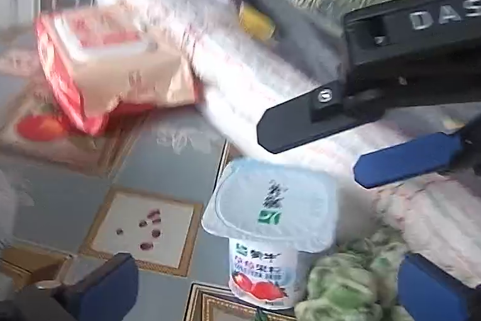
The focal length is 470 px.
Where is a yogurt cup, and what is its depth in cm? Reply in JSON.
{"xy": [276, 216], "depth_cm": 22.3}
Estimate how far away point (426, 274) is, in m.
0.11
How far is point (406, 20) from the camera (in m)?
0.12
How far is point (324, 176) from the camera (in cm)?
25.4
